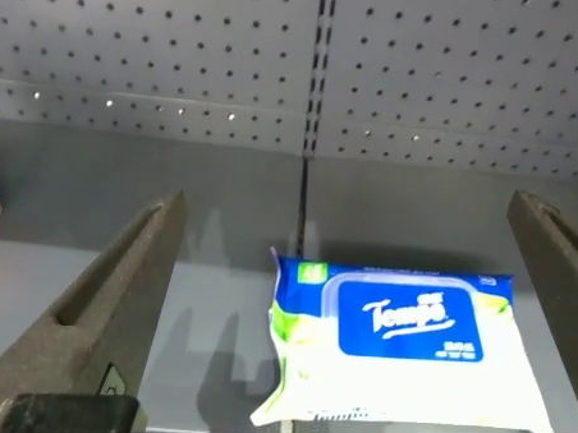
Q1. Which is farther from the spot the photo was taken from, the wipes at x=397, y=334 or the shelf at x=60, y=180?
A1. The shelf

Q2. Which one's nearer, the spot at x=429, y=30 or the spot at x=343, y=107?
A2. The spot at x=429, y=30

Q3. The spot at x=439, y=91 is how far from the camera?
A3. 15.8 inches

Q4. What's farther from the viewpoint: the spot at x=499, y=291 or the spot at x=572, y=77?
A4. The spot at x=572, y=77

